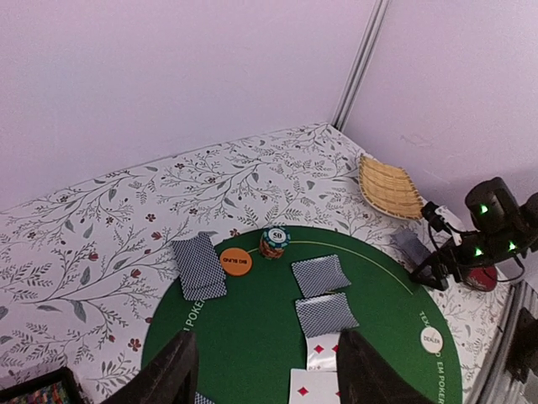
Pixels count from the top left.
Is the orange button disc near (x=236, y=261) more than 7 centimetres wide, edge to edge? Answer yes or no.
no
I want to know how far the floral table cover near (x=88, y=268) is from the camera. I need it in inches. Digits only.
13.8
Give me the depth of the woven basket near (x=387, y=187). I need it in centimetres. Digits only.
64.6
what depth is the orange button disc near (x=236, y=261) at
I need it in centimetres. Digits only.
41.7
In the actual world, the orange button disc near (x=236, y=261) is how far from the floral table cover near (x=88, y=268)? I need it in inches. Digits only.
8.7
